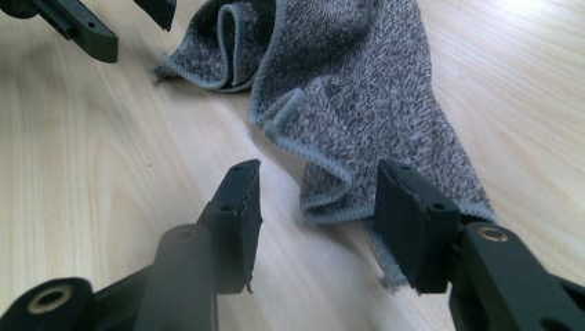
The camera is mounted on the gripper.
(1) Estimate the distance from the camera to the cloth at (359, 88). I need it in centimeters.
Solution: The depth at the cloth at (359, 88) is 15.8 centimeters.
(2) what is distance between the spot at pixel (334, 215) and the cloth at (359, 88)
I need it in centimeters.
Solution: The estimated distance from the cloth at (359, 88) to the spot at pixel (334, 215) is 7.2 centimeters.
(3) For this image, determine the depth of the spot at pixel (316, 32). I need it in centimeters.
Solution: The estimated depth of the spot at pixel (316, 32) from the camera is 15.6 centimeters.
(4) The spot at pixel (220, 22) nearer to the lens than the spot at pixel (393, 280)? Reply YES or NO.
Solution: NO
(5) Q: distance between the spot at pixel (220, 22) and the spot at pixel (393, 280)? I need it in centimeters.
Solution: The actual distance between the spot at pixel (220, 22) and the spot at pixel (393, 280) is close to 16.2 centimeters.
